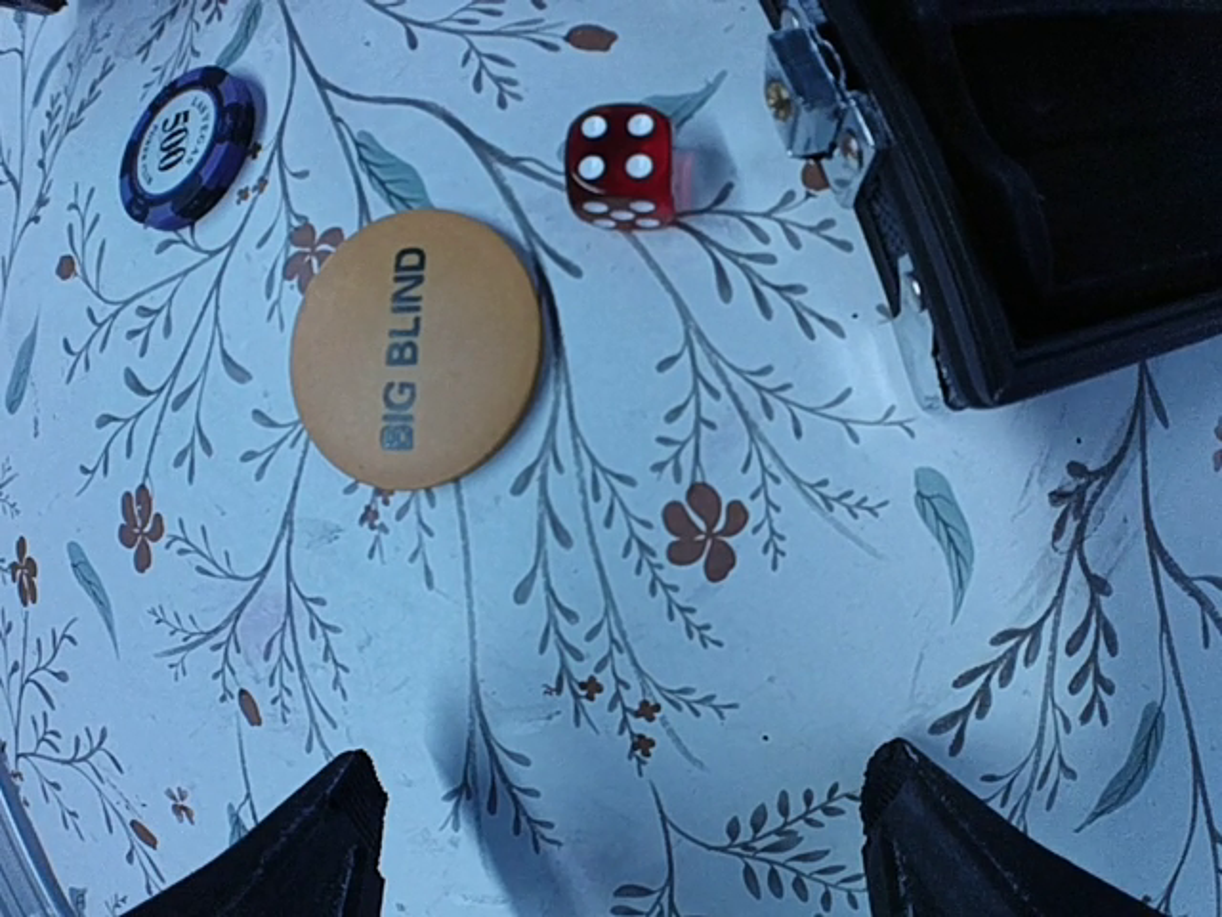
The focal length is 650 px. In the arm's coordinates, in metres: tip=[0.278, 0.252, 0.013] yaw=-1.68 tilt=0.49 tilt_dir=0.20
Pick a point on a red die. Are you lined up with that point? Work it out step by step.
Red die: at (617, 148)
Spot straight below the gripper: (630, 765)
Error right in the image ≈ 0.003 m
Error up in the image ≈ 0.096 m
Image right, in the arm's axes = (cos(yaw), sin(yaw)) = (cos(-1.68), sin(-1.68)) = (-0.109, -0.994)
Image up, in the arm's axes = (-sin(yaw), cos(yaw)) = (0.994, -0.109)
Move = error right × image right + error up × image up = 0.003 × (-0.109, -0.994) + 0.096 × (0.994, -0.109) = (0.095, -0.013) m
Target = tip + move = (0.278, 0.252) + (0.095, -0.013) = (0.373, 0.239) m
Distance to move = √(0.095² + (-0.013)²) = 0.096 m
Lined up (within 0.02 m)? 0.096 ≥ 0.02, so no
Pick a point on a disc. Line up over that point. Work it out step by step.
Disc: at (188, 148)
Spot straight below the gripper: (630, 765)
Error right in the image ≈ -0.094 m
Error up in the image ≈ 0.122 m
Image right, in the arm's axes = (cos(yaw), sin(yaw)) = (cos(-1.68), sin(-1.68)) = (-0.109, -0.994)
Image up, in the arm's axes = (-sin(yaw), cos(yaw)) = (0.994, -0.109)
Move = error right × image right + error up × image up = -0.094 × (-0.109, -0.994) + 0.122 × (0.994, -0.109) = (0.132, 0.080) m
Target = tip + move = (0.278, 0.252) + (0.132, 0.080) = (0.410, 0.332) m
Distance to move = √(0.132² + 0.080²) = 0.154 m
Already lined up (within 0.02 m)? 0.154 ≥ 0.02, so no
